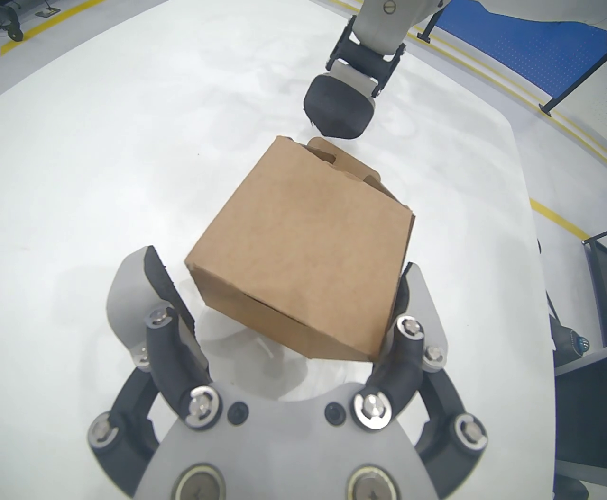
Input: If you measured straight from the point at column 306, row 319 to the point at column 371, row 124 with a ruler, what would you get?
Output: 0.288 m
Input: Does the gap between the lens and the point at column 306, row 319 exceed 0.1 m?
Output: no
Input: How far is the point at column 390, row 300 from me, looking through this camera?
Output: 0.099 m
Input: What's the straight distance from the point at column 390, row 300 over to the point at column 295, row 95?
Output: 0.271 m
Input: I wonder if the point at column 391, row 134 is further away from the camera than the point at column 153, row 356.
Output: yes
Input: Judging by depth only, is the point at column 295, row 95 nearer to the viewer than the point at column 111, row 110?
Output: no
